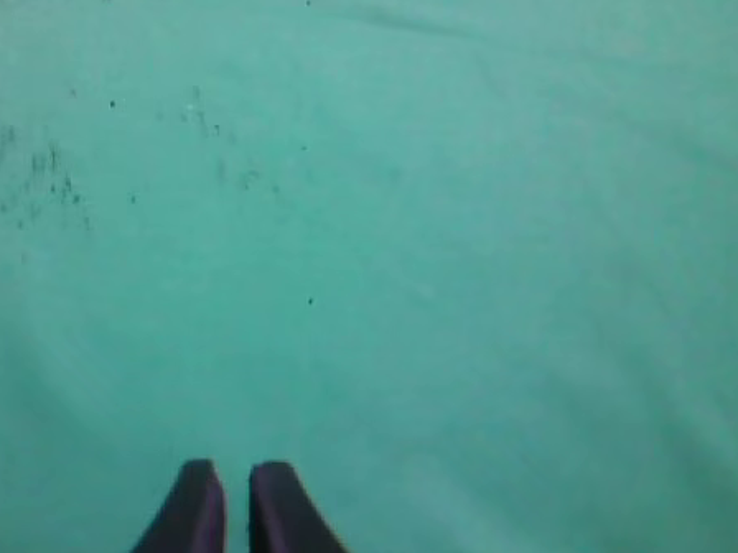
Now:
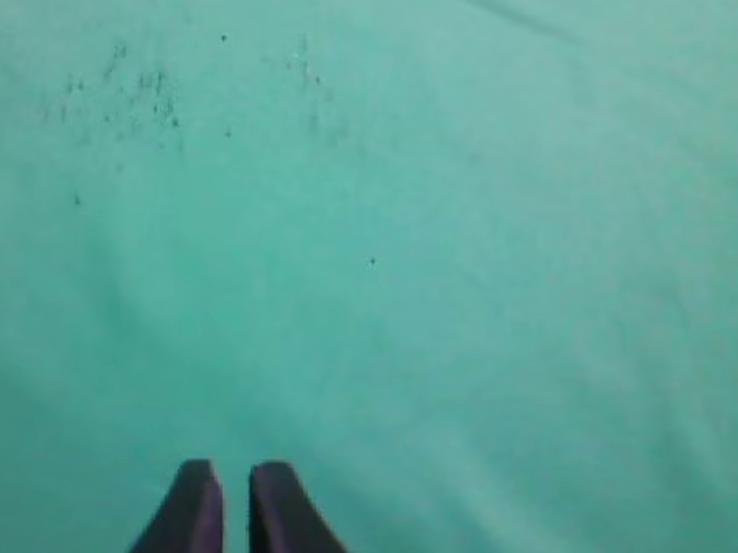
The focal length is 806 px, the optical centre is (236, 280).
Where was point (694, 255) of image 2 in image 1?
[651, 230]
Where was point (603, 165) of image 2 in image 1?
[534, 155]
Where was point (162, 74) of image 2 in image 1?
[55, 152]
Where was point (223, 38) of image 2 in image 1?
[113, 104]
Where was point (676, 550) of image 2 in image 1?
out of view
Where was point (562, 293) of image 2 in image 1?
[520, 297]
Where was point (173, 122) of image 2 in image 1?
[74, 199]
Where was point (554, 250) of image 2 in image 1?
[501, 254]
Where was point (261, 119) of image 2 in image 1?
[166, 177]
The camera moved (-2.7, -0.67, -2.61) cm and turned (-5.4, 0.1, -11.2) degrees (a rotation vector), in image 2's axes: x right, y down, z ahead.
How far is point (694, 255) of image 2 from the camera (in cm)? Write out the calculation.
In image 1: (651, 230)
Lens distortion: small
Corrected for the turn = (651, 230) rotated by (5.4, -0.1, 11.2) degrees = (661, 236)
Parallax in x = 661 - 694 = -33 px
Pixels from centre = 661 - 236 = 425 px
Depth = (focal length * move right - pixels from centre * move ahead) / parallax = (806 * (-2.7) - 425 * (-2.61)) / (-33) = (-2176.2 - (-1109.25)) / (-33) = -1066.95 / (-33) = 32.3 cm
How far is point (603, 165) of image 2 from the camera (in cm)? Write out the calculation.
In image 1: (534, 155)
Lens distortion: small
Corrected for the turn = (534, 155) rotated by (5.4, -0.1, 11.2) degrees = (563, 138)
Parallax in x = 563 - 603 = -40 px
Pixels from centre = 563 - 236 = 327 px
Depth = (focal length * move right - pixels from centre * move ahead) / parallax = (806 * (-2.7) - 327 * (-2.61)) / (-40) = (-2176.2 - (-853.47)) / (-40) = -1322.73 / (-40) = 33.1 cm
